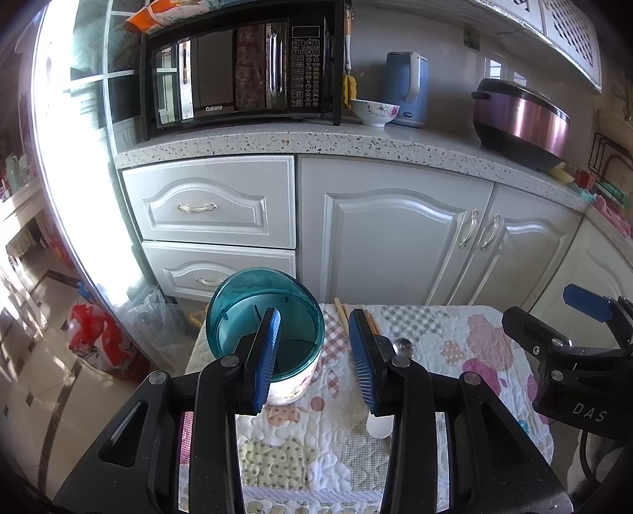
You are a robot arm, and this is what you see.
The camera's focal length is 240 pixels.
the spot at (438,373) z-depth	0.31 m.
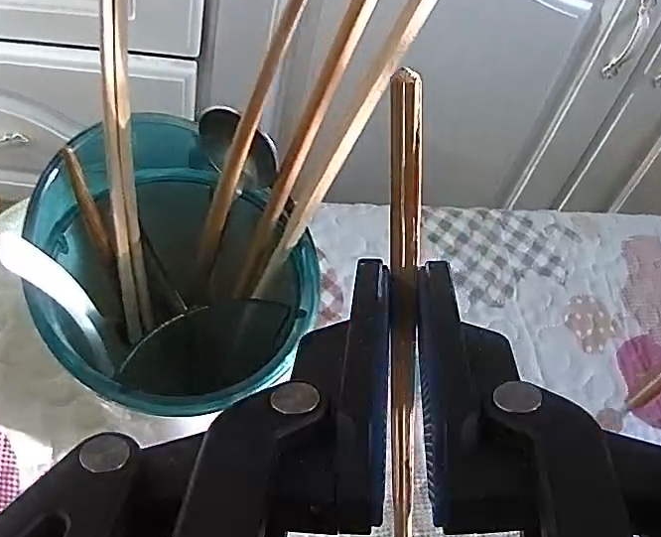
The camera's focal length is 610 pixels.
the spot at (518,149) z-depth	0.66 m.
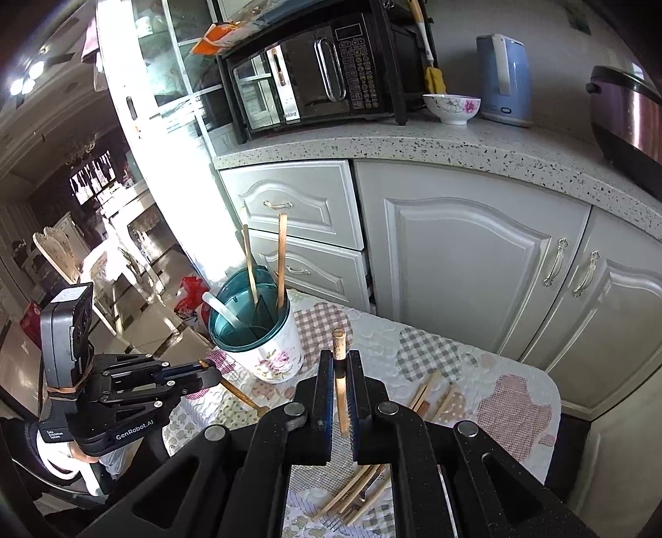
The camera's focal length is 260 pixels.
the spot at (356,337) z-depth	0.41 m.
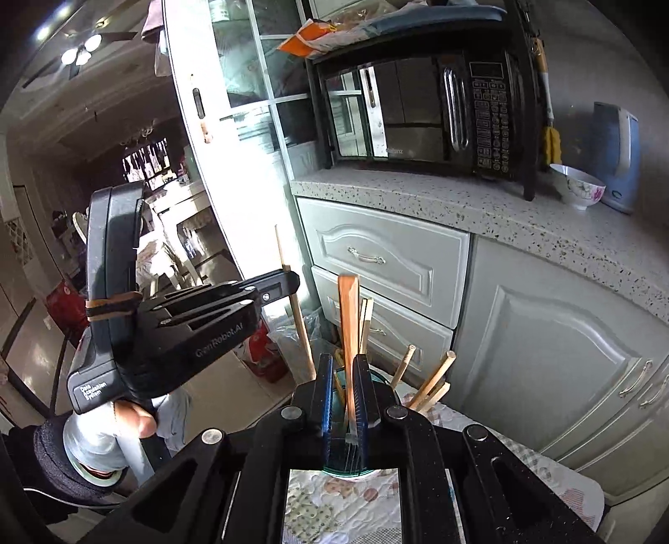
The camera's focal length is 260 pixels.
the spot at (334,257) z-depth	0.68 m.
